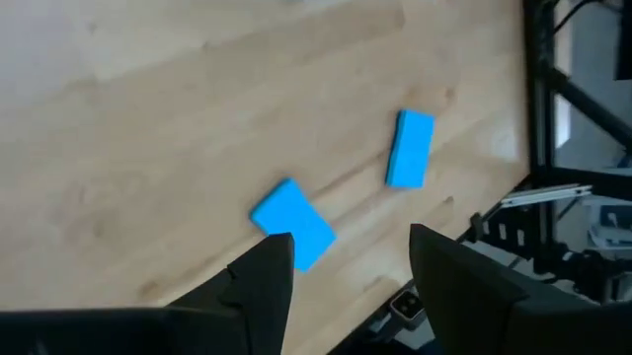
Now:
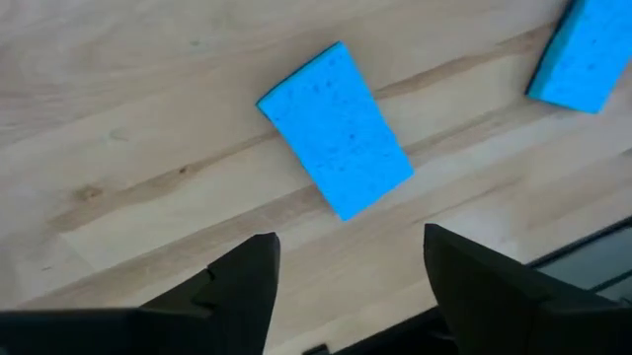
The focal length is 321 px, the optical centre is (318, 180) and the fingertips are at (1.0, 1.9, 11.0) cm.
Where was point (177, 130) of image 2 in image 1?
[202, 238]
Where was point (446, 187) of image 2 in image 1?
[354, 242]
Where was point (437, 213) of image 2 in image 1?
[353, 258]
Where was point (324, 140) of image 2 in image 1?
[288, 227]
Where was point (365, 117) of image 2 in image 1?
[307, 211]
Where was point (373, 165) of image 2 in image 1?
[315, 236]
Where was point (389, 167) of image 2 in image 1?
[323, 236]
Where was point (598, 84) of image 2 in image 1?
[417, 173]
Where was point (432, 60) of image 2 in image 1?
[334, 175]
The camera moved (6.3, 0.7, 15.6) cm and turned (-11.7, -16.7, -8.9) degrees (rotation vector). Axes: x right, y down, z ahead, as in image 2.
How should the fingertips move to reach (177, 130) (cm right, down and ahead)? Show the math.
Match in image 1: (202, 238)
Lens distortion: small
With the camera's turn undone = (202, 238) rotated by (11.7, 16.7, 8.9) degrees = (299, 160)
Shift in x = 299 - 177 = 122 px
Pixels from centre = 299 - 318 = -19 px
Depth = (focal length * move right - pixels from centre * move ahead) / shift = (321 * 6.3 - (-19) * 15.6) / 122 = (2022.3 - (-296.4)) / 122 = 2318.7 / 122 = 19.0 cm
Right of the camera = (x - centre x) * depth / focal length = (177 - 318) * 19.0 / 321 = -8.3 cm
Down from the camera = (y - centre y) * depth / focal length = (130 - 180) * 19.0 / 321 = -3.0 cm
Offset = (right, down, depth) - fingertips = (-8.3, -3.0, 19.0) - (1.0, 1.9, 11.0) = (-9.3, -4.9, 8.0) cm
Is that point where the fingertips would close? no
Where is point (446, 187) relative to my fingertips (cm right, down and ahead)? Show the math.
Match in image 1: (354, 242)
Lens distortion: small
With the camera's turn undone = (354, 242) rotated by (11.7, 16.7, 8.9) degrees = (447, 190)
Shift in y = 190 - 187 = 3 px, too small to triangulate
Estimated depth ~ 25.9 cm
Right of the camera = (x - centre x) * depth / focal length = (446 - 318) * 25.9 / 321 = 10.3 cm
Down from the camera = (y - centre y) * depth / focal length = (187 - 180) * 25.9 / 321 = 0.6 cm
Offset = (right, down, depth) - fingertips = (10.3, 0.6, 25.9) - (1.0, 1.9, 11.0) = (9.3, -1.3, 14.9) cm
Is that point where the fingertips would close? no
